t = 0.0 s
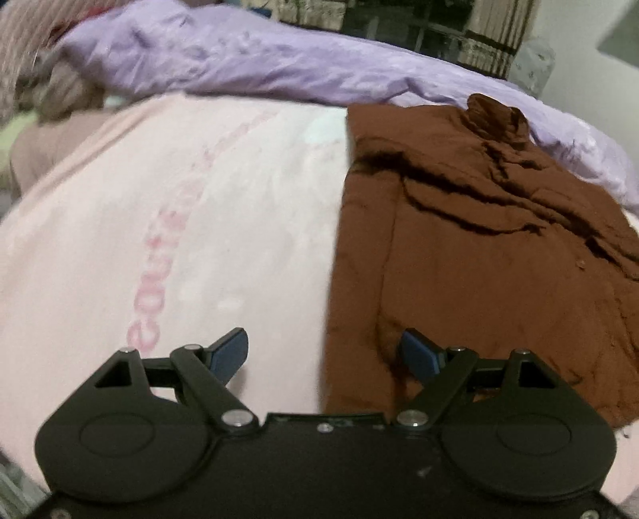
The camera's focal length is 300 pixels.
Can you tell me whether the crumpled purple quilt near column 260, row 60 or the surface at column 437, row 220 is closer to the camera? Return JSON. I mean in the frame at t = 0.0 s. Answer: {"value": "surface at column 437, row 220"}
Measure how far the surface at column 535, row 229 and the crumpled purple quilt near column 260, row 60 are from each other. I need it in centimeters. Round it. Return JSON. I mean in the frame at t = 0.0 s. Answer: {"value_cm": 53}
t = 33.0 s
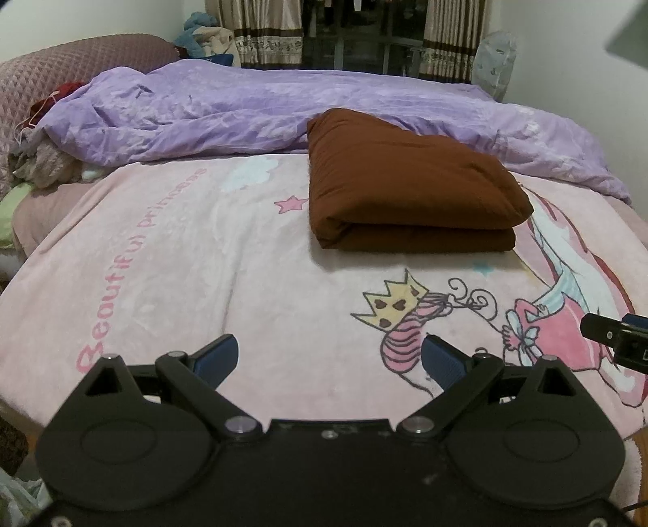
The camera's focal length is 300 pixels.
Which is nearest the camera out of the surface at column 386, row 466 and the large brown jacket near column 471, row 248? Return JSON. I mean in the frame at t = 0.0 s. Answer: {"value": "surface at column 386, row 466"}
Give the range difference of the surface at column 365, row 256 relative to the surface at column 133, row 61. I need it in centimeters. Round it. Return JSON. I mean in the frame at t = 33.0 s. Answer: {"value_cm": -77}
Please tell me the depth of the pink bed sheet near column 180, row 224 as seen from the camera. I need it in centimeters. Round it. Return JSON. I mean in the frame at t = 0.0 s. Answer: {"value_cm": 24}
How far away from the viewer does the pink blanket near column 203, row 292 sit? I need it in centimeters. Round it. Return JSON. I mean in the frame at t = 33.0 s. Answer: {"value_cm": 32}
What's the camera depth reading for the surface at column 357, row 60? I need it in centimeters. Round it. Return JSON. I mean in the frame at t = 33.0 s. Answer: {"value_cm": 316}
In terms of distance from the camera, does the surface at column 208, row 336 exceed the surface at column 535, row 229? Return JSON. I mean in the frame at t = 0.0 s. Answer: {"value": false}
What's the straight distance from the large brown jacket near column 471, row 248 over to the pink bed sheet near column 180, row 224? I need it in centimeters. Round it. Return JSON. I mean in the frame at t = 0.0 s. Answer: {"value_cm": 26}
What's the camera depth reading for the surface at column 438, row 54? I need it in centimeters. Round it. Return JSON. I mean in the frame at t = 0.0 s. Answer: {"value_cm": 249}
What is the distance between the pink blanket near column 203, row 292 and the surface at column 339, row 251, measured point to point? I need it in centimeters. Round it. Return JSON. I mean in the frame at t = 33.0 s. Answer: {"value_cm": 18}
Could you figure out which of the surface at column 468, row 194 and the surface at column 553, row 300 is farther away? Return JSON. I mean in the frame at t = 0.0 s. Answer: {"value": "surface at column 468, row 194"}
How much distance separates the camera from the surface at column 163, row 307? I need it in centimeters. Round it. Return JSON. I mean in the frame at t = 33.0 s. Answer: {"value_cm": 30}
